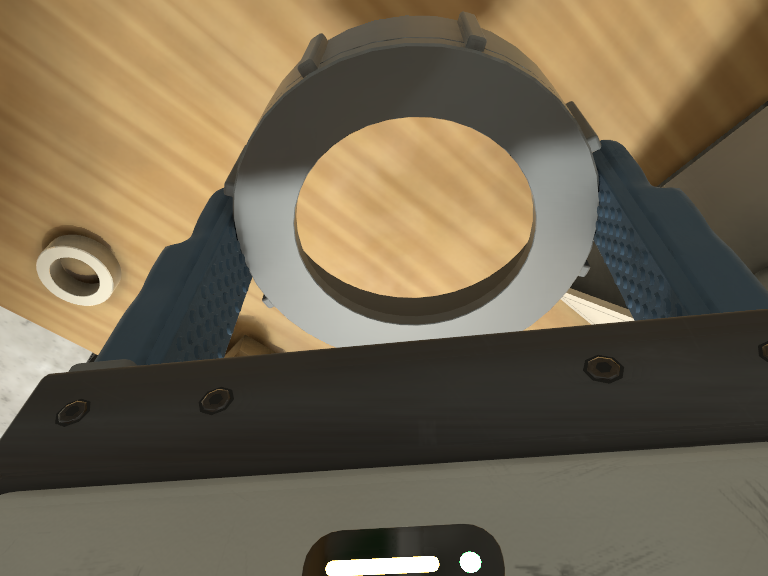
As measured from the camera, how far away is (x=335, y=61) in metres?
0.120

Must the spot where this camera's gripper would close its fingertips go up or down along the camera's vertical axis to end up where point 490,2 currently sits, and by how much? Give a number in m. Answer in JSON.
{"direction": "up", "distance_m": 0.090}

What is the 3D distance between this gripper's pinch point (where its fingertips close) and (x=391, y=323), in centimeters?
3.8

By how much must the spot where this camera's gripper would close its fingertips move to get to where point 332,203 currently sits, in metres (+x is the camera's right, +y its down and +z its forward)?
(-0.034, -0.017, 0.124)

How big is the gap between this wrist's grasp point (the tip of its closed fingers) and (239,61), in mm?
131

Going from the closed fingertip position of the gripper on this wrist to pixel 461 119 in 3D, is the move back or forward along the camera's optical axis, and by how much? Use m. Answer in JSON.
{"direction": "back", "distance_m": 0.035}

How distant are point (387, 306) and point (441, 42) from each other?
89mm

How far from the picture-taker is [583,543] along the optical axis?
0.172ft

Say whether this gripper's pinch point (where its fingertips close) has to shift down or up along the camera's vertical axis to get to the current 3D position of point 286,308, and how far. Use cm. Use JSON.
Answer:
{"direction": "down", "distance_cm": 3.2}

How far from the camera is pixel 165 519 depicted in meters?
0.061

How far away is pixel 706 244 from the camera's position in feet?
0.351

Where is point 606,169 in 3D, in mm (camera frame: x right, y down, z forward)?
(54, -29, 137)

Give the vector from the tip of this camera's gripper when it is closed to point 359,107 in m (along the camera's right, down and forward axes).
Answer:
(-0.014, -0.014, -0.036)

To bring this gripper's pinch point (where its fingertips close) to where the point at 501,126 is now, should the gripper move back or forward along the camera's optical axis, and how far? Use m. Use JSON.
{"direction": "back", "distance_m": 0.034}

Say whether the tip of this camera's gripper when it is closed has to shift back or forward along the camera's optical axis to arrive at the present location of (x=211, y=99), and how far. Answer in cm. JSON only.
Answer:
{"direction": "forward", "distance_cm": 9.4}

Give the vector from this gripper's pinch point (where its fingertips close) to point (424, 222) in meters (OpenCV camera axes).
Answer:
(0.013, -0.008, 0.130)

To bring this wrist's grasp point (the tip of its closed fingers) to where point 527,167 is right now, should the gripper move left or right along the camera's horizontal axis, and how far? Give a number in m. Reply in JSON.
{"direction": "right", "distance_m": 0.026}

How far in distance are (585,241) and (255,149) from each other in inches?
3.40

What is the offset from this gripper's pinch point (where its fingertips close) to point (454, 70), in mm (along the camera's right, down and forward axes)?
(7, -20, -41)

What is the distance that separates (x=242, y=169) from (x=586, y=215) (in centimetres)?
8.6
